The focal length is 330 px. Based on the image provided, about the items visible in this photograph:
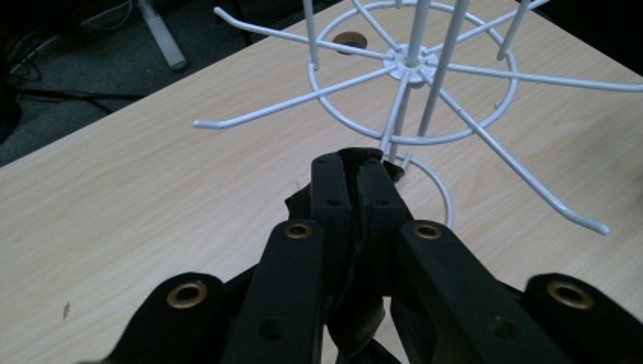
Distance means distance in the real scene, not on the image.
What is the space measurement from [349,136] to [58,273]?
345 millimetres

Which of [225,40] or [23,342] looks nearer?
[23,342]

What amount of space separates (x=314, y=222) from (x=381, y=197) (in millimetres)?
22

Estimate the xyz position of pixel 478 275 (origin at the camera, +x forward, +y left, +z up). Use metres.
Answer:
(0.062, -0.030, -0.018)

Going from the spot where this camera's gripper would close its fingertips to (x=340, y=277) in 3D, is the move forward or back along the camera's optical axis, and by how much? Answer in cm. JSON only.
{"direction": "back", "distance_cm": 2.3}

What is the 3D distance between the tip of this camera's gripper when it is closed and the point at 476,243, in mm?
266

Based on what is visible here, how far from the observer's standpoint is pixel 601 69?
0.425 metres

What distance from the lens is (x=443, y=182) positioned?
35.9 centimetres

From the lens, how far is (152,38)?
143.7cm

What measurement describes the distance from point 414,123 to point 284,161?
0.535 feet

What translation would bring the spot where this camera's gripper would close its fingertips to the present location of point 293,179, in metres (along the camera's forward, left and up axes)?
(0.261, 0.042, 0.005)

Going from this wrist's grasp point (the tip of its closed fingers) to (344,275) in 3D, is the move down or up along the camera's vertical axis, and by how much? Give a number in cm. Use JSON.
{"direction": "down", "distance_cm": 2.3}

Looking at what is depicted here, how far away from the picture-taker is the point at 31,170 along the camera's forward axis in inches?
15.74

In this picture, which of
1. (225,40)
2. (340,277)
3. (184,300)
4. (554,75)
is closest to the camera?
(184,300)

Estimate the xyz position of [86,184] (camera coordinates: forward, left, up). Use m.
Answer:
(0.385, 0.277, -0.002)

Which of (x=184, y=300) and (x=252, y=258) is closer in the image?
(x=184, y=300)

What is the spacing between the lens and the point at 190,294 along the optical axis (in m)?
0.064

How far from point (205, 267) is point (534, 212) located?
34.2 centimetres

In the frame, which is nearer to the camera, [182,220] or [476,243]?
[476,243]

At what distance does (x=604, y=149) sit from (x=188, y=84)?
518mm

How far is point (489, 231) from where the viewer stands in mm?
332

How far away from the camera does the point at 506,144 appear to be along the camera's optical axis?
37.8 cm

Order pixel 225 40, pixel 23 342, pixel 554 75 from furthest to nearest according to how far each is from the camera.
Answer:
pixel 225 40
pixel 554 75
pixel 23 342

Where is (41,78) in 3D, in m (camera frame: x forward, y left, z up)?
(1.359, 1.165, 0.434)

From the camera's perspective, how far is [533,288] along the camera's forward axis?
0.202 ft

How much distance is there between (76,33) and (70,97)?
1.306 feet

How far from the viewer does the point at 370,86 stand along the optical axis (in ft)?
1.410
